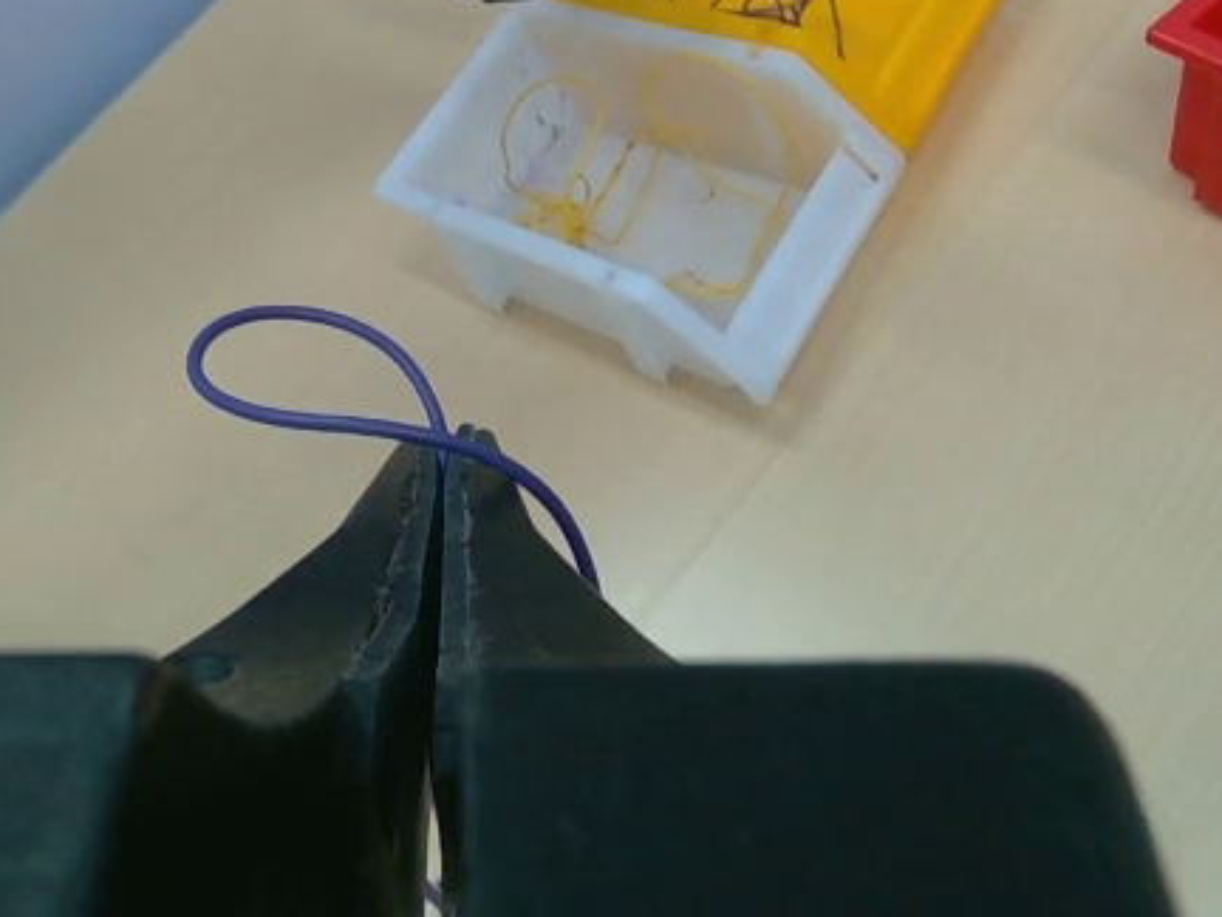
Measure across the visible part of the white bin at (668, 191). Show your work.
True size: about 18.5 cm
Edges: (462, 77), (832, 290)
Size in pixels = sqrt((832 - 462)^2 + (290 - 77)^2) = 427 px
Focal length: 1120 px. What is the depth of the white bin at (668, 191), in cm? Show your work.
Depth = focal length * true size / size in pixels = 1120 * 18.5 / 427 = 48.5 cm
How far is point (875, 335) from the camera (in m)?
0.441
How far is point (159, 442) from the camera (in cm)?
55.7
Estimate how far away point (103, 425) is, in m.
0.578
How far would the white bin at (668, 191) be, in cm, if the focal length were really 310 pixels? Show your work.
Depth = focal length * true size / size in pixels = 310 * 18.5 / 427 = 13.4 cm
